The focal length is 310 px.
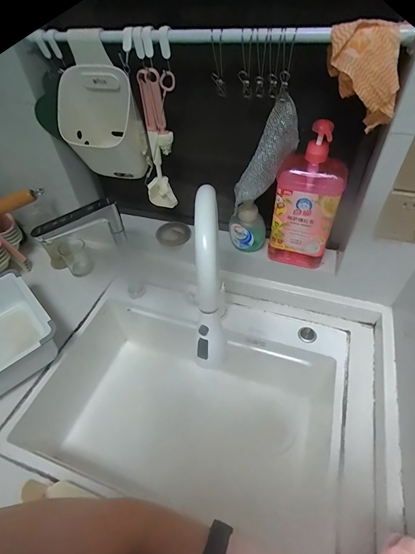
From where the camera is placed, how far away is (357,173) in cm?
55.3

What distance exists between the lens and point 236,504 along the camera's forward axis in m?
0.663

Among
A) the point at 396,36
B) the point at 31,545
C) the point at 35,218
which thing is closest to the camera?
the point at 31,545

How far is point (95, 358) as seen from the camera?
768 mm

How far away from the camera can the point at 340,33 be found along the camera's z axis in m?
0.390

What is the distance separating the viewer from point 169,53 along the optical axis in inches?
18.99

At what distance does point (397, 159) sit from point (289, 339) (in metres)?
0.401

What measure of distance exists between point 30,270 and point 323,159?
2.618ft

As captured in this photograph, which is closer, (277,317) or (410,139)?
(410,139)

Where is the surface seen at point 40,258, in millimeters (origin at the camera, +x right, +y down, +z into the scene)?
(-495, -56, 906)

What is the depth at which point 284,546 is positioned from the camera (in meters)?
0.575

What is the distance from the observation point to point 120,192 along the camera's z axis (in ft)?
2.427

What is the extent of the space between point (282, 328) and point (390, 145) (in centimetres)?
41.3

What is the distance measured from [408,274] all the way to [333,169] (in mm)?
245

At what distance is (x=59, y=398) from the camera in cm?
71.9

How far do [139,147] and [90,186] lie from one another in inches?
19.50

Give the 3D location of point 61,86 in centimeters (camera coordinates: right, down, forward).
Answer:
(-26.7, -34.9, 56.0)

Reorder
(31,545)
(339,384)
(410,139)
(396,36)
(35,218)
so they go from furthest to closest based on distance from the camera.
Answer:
(35,218) → (339,384) → (410,139) → (396,36) → (31,545)

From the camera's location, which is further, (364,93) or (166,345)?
(166,345)

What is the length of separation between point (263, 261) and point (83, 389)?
55.6 cm

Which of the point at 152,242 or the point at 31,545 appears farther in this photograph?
the point at 152,242

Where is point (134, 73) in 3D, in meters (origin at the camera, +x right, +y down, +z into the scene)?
(-0.120, -0.335, 0.504)

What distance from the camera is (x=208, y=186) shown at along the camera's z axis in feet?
1.415
